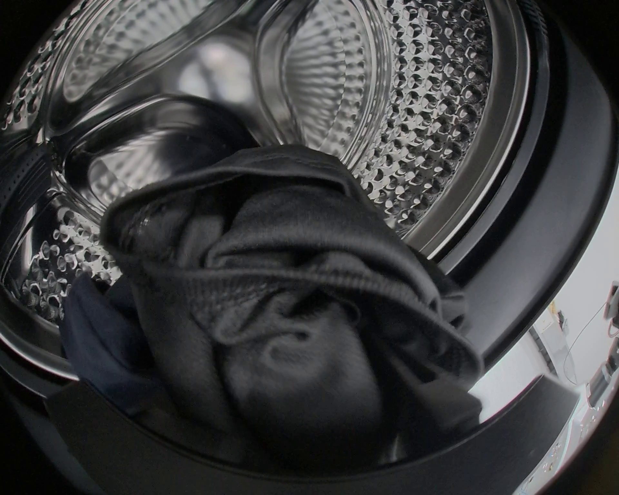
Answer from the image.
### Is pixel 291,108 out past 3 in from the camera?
yes

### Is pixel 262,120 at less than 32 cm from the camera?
yes

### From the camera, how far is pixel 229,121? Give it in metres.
0.152 m

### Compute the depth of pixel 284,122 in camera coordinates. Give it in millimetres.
181 mm

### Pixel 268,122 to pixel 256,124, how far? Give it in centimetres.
1.5 cm

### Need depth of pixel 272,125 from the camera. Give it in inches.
7.0 in

